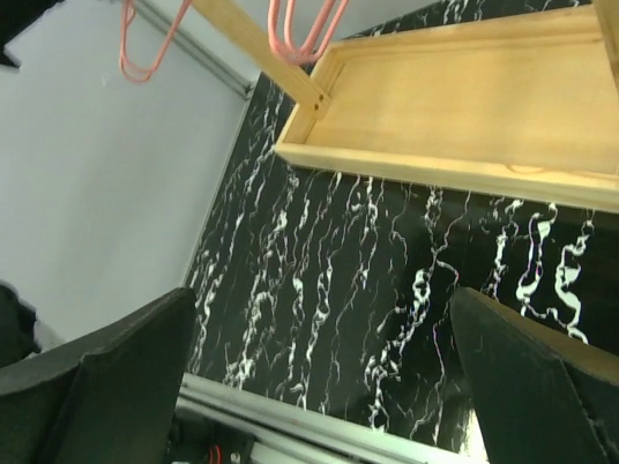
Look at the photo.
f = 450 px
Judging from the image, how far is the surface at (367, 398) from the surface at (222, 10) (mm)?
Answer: 585
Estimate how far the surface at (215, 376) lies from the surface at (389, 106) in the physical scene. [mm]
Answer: 531
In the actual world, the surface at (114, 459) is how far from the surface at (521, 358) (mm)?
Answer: 87
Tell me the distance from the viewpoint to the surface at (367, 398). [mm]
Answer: 554
